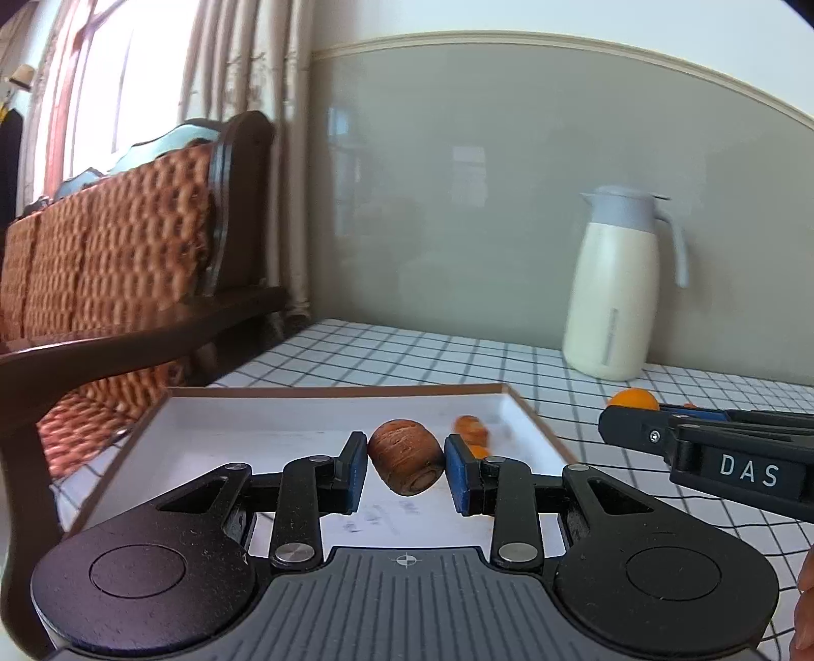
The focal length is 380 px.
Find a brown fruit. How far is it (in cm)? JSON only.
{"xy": [470, 423], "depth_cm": 32.9}
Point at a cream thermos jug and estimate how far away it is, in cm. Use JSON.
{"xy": [614, 292], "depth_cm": 44.8}
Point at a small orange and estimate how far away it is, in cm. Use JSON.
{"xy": [637, 398], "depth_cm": 16.2}
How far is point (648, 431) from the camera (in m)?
0.13
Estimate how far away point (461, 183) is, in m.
0.60
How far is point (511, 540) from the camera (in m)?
0.07
